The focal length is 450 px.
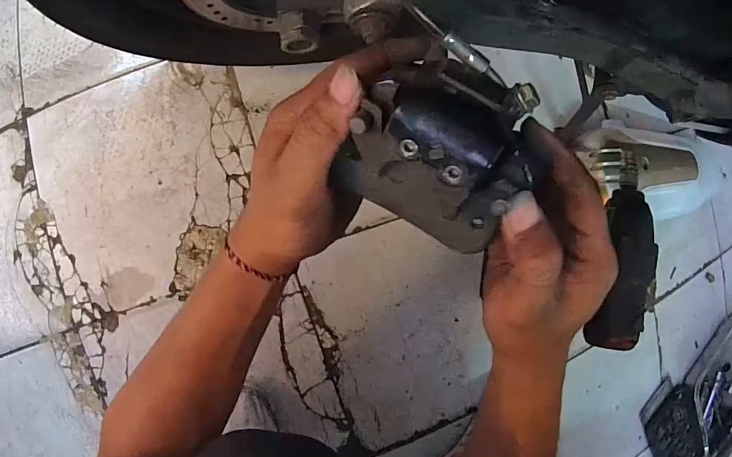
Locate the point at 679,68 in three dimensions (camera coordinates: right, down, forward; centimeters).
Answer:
(28.7, -15.1, 31.3)

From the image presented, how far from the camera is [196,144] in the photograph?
52.5cm

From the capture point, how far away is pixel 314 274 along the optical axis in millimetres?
555

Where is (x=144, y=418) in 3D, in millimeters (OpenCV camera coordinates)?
(-158, 134, 269)

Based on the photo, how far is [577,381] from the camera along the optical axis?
0.672m

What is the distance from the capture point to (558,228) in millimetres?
221

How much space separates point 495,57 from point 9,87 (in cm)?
73.7

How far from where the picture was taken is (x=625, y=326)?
0.378 metres

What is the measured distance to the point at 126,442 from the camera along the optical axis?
26.4 centimetres

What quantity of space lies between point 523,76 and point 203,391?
2.163 feet

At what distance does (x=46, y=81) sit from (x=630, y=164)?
0.733 m

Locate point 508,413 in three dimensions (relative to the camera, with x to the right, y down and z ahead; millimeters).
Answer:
(91, 115, 252)

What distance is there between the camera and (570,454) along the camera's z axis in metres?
0.669

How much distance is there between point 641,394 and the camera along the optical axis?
27.68 inches

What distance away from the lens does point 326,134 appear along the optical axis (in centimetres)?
19.0

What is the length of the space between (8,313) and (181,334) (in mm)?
407
